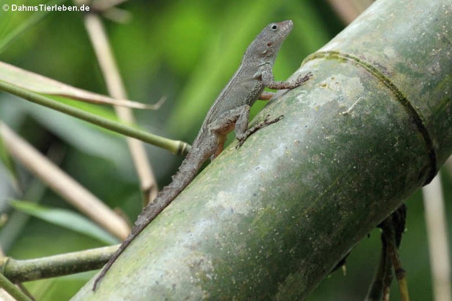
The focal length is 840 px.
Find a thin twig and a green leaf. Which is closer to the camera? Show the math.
Thin twig: pixel (120, 93), depth ≈ 47.2 cm
Green leaf: pixel (65, 220), depth ≈ 41.9 cm
Depths: 41.9 < 47.2
Answer: green leaf
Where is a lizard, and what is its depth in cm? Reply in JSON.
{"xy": [224, 121], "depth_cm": 44.3}
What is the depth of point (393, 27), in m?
0.303
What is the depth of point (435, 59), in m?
0.296
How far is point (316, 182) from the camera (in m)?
0.281
